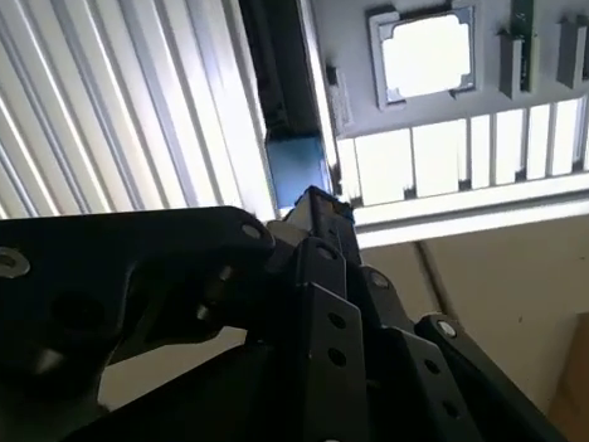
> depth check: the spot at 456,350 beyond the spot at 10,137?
nope
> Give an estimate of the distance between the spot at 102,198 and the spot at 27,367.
12.9 inches
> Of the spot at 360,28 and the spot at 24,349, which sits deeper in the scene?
the spot at 360,28
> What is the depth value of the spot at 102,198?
14.6 inches
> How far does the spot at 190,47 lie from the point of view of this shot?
12.3 inches
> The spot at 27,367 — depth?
2.5 inches
